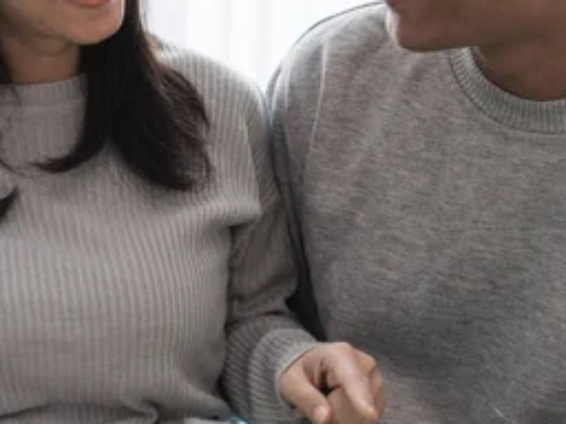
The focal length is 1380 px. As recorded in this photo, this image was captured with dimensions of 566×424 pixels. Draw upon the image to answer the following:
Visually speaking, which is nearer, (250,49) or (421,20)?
(421,20)

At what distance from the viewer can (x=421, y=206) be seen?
138 centimetres

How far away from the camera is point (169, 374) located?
1.26 m

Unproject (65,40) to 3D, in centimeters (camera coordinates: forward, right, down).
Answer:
(130, -21, -16)

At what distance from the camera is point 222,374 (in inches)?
54.7

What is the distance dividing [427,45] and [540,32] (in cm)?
10

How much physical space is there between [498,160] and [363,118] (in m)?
0.15

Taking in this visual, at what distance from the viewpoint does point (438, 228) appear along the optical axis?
1375 mm

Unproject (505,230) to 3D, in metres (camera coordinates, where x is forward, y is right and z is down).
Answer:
(1.34, 0.21, 0.02)

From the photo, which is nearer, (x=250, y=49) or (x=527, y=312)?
(x=527, y=312)

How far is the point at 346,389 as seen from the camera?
1.19 metres

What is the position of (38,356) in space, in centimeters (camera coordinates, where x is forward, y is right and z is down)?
(121, -22, 13)

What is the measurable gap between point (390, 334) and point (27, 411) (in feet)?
1.26

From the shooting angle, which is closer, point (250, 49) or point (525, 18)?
point (525, 18)

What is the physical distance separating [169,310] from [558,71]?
0.42m

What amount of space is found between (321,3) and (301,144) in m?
1.40

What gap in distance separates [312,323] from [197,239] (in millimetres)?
252

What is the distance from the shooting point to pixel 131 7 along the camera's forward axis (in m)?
1.36

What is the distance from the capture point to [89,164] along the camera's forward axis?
1.30m

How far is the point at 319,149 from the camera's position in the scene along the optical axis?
4.64 feet

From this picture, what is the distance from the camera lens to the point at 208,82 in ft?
4.57
